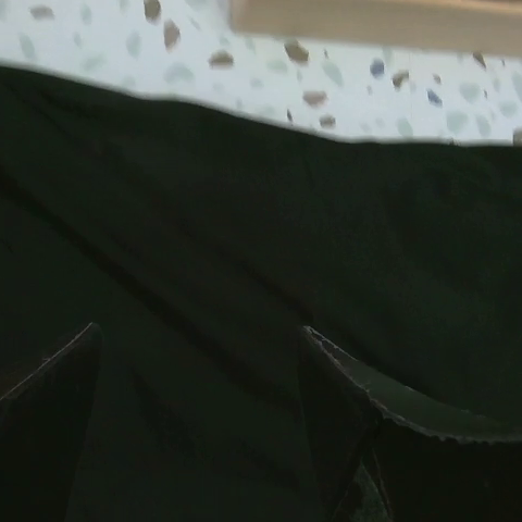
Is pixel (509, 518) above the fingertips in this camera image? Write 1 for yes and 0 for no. 0.
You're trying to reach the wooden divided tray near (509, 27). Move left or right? Right.
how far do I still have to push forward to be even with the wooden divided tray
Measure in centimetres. Approx. 28.0 centimeters.
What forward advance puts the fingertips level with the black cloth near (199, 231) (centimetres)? Approx. 12.9 centimeters.
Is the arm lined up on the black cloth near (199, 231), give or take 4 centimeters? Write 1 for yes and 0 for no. 0
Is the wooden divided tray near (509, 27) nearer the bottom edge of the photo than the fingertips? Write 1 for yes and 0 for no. 0.
